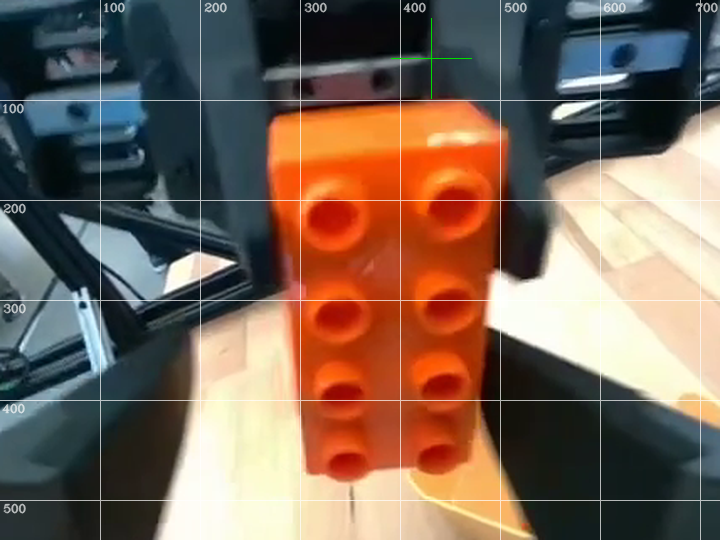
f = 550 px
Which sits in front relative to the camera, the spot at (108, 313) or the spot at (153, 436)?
spot at (153, 436)
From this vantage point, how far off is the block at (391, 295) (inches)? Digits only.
3.2
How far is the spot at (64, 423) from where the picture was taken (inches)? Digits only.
2.4
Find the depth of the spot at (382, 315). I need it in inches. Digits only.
3.3
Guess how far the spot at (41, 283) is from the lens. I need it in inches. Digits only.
127.3
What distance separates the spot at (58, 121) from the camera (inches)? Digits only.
5.9
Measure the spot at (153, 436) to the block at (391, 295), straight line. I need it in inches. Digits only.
1.6
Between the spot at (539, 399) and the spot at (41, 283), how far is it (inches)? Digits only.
148.2
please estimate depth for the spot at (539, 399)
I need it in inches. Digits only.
3.4
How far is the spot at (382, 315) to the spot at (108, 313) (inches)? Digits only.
24.2
